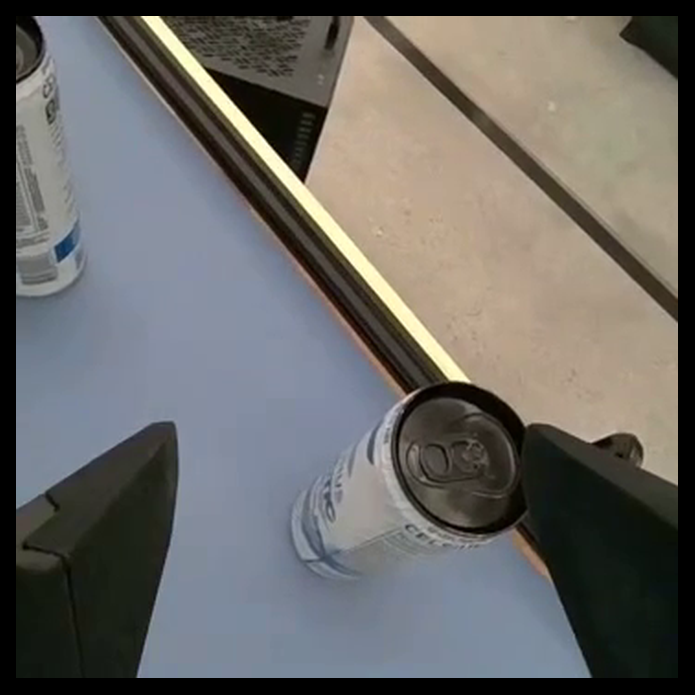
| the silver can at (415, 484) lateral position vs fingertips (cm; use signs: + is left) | -2.6 |
